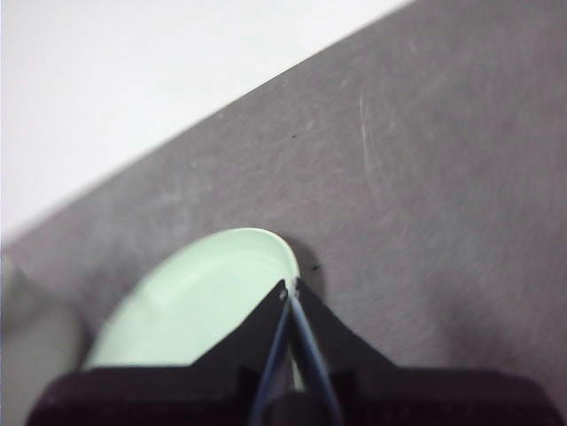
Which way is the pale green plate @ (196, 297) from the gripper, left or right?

left

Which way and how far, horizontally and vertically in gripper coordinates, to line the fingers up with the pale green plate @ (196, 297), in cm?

8.3 left; 12.7 down

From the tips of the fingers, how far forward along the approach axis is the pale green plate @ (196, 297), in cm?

18.8

